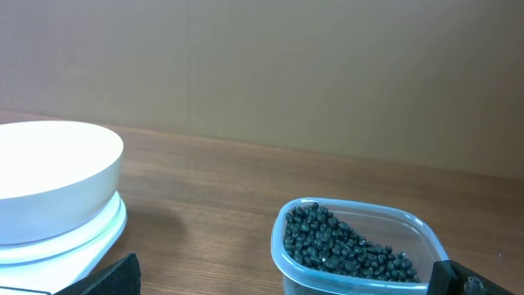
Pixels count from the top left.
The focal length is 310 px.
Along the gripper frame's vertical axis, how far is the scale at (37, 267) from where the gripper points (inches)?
down 5.1
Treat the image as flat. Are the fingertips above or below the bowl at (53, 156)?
below
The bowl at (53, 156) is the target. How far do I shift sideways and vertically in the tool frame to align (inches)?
left 11.2 and down 2.9
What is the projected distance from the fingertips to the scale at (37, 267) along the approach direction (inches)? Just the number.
5.3
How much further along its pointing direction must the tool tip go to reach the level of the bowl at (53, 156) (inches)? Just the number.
10.2
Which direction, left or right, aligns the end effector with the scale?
left
